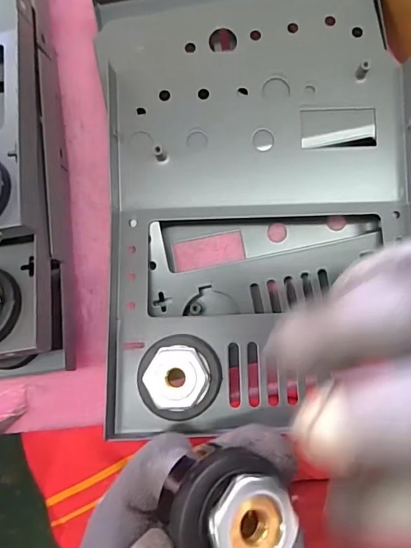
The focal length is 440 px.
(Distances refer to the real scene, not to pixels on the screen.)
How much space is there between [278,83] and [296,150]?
36 millimetres

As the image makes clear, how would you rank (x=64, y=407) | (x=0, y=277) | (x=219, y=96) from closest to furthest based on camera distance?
(x=0, y=277)
(x=219, y=96)
(x=64, y=407)

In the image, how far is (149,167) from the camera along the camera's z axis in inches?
8.99

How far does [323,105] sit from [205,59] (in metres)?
0.07

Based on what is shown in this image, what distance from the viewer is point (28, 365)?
0.775 feet

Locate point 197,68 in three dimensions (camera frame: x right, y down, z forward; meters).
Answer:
(-0.003, -0.109, 0.229)

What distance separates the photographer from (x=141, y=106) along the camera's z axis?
0.753 feet

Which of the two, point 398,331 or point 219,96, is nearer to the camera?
point 398,331

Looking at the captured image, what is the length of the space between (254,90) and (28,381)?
19.9 centimetres

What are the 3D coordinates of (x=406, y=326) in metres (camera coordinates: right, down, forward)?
(0.050, 0.013, 0.107)

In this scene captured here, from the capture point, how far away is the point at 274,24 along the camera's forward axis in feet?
0.75

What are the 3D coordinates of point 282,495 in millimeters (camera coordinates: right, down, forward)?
(24, 67, 138)

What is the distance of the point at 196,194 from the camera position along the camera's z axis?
23.1 centimetres

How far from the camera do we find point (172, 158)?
8.99 inches

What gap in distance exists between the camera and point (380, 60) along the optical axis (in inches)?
8.78

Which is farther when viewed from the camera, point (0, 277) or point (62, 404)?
point (62, 404)

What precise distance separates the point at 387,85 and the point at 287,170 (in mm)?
69

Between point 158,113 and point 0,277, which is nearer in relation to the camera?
point 0,277

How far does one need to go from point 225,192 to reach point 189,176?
0.02 meters

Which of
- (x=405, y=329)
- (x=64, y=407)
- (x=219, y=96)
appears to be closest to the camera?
(x=405, y=329)

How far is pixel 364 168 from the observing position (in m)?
0.23

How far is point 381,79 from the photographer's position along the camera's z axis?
22.2cm

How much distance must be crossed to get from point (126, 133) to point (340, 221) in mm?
125
